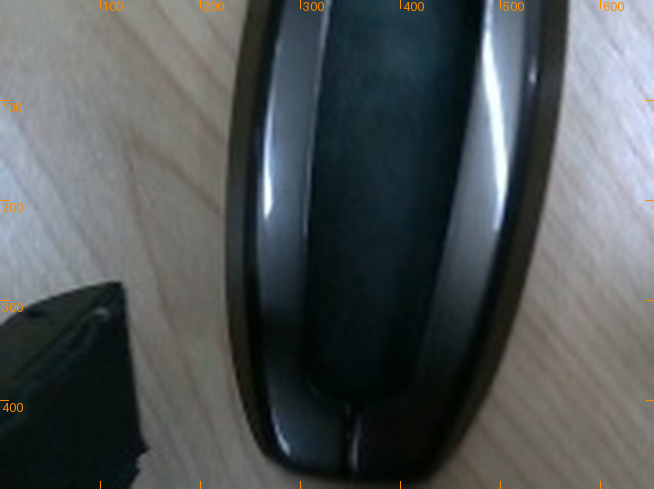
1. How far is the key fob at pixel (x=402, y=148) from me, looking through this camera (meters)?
0.095
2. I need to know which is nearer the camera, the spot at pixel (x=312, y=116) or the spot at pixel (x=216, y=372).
spot at pixel (x=312, y=116)
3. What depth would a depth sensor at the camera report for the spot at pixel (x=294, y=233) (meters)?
0.097
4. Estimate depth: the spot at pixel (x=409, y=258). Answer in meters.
0.097
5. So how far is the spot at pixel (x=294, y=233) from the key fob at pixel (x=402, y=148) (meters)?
0.017
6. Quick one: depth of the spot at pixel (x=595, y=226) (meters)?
0.111
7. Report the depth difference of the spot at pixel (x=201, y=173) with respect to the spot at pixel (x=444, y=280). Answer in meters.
0.021
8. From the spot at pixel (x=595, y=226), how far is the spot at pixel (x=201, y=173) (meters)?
0.058
